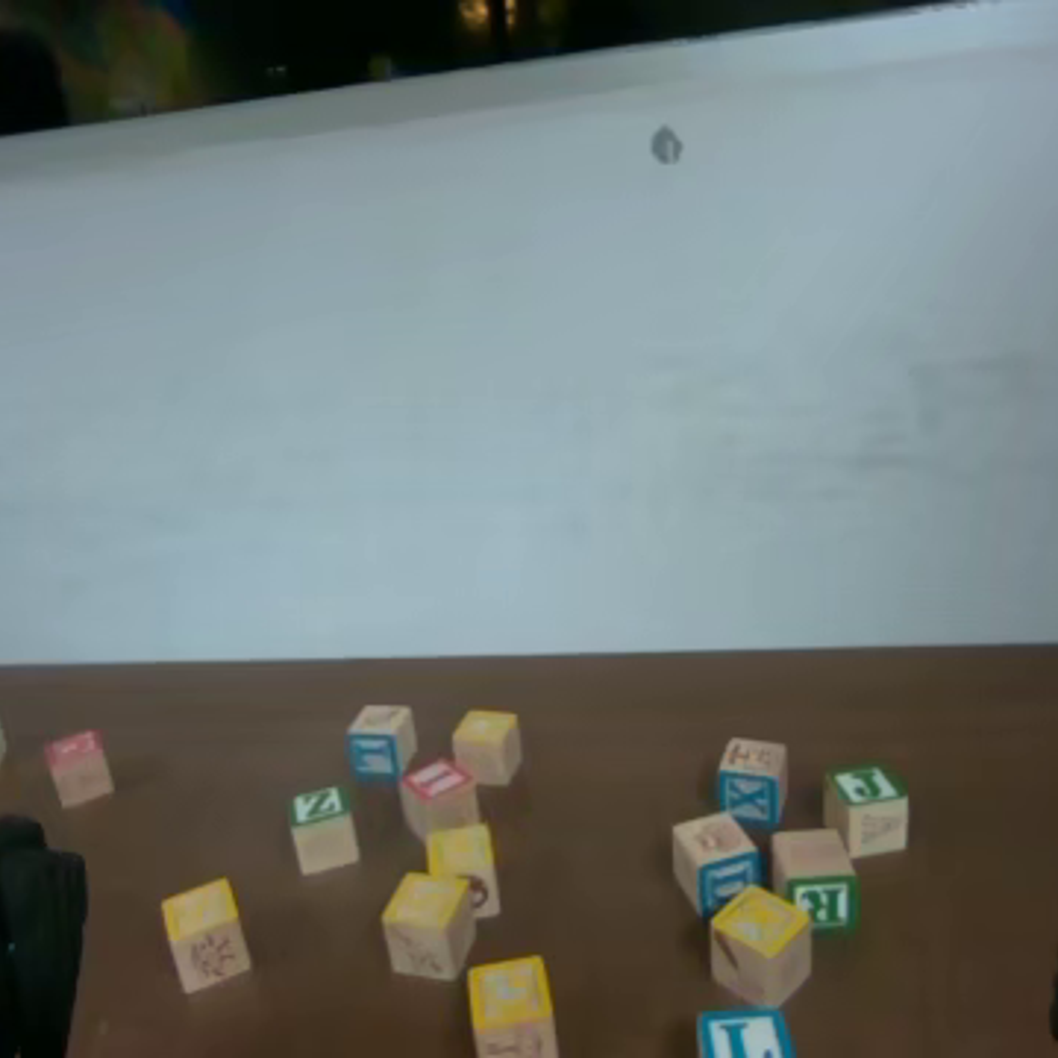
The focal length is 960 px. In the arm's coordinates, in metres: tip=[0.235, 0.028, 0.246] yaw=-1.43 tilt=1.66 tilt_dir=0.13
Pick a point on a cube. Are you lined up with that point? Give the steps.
Cube: pixel (430, 909)
Where the gripper would land if lowered straight down: below the picture
Error right in the picture ≈ -0.071 m
Error up in the picture ≈ 0.263 m
Picture right, in the arm's axes = (cos(yaw), sin(yaw)) = (cos(-1.43), sin(-1.43)) = (0.140, -0.990)
Picture up, in the arm's axes = (-sin(yaw), cos(yaw)) = (0.990, 0.140)
Move = error right × picture right + error up × picture up = -0.071 × (0.140, -0.990) + 0.263 × (0.990, 0.140) = (0.250, 0.107) m
New position = tip + move = (0.235, 0.028) + (0.250, 0.107) = (0.485, 0.135) m
Distance to move = √(0.250² + 0.107²) = 0.272 m
Lined up (within 0.02 m)? 0.272 ≥ 0.02, so no
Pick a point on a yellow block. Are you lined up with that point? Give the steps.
Yellow block: pixel (509, 988)
Where the gripper would land if lowered straight down: below the picture
Error right in the picture ≈ -0.034 m
Error up in the picture ≈ 0.214 m
Picture right, in the arm's axes = (cos(yaw), sin(yaw)) = (cos(-1.43), sin(-1.43)) = (0.140, -0.990)
Picture up, in the arm's axes = (-sin(yaw), cos(yaw)) = (0.990, 0.140)
Move = error right × picture right + error up × picture up = -0.034 × (0.140, -0.990) + 0.214 × (0.990, 0.140) = (0.207, 0.064) m
New position = tip + move = (0.235, 0.028) + (0.207, 0.064) = (0.442, 0.092) m
Distance to move = √(0.207² + 0.064²) = 0.217 m
Lined up (within 0.02 m)? 0.217 ≥ 0.02, so no
